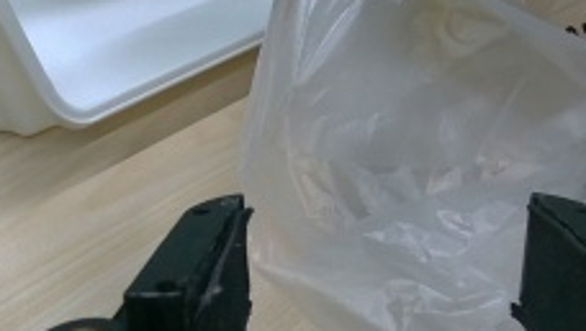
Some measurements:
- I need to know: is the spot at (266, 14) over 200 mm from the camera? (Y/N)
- Y.
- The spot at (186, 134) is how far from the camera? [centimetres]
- It's about 26.6 cm away.
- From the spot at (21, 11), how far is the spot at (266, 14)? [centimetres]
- About 13.5 cm, straight-line.
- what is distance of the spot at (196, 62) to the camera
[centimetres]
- Around 26.3 cm.
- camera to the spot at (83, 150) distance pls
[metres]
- Approximately 0.259 m.
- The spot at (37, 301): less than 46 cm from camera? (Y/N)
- Y.
